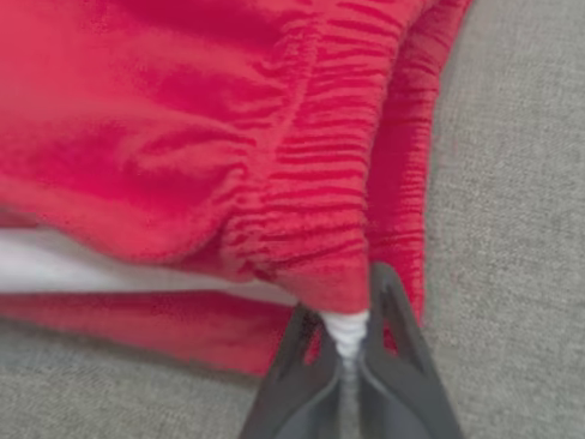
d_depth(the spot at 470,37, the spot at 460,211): 1.2 in
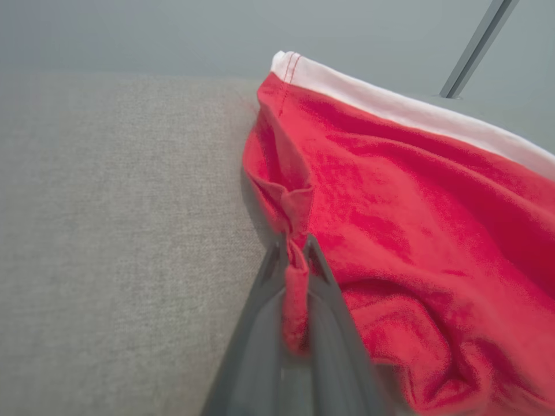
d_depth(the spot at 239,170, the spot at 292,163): 1.1 in
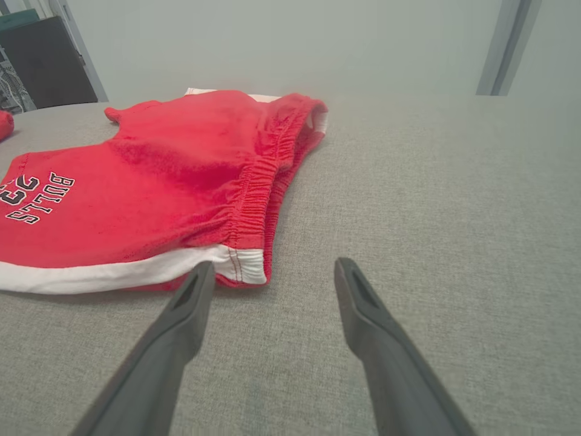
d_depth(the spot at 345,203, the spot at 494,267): 1.7 in
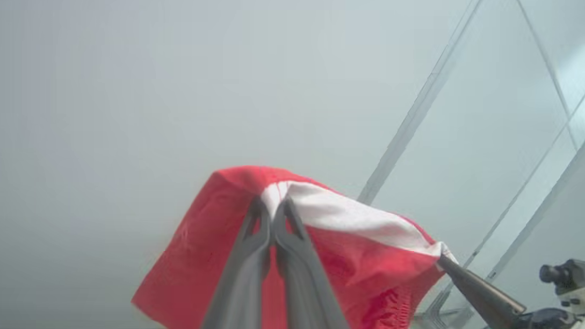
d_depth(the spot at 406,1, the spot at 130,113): 6.5 in
